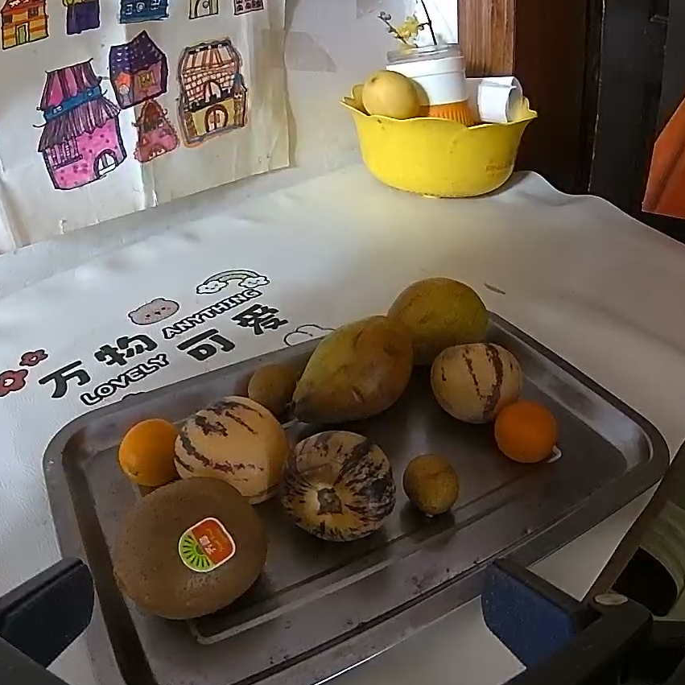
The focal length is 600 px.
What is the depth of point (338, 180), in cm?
65.1
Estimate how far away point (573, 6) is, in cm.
59.9
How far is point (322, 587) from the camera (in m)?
0.256
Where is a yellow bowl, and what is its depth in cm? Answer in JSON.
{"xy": [441, 143], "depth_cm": 52.5}
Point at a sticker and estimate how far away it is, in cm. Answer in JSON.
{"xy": [186, 549], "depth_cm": 22.1}
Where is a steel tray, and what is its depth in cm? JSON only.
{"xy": [587, 499], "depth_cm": 27.6}
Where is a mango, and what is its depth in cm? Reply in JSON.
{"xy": [357, 369], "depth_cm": 31.4}
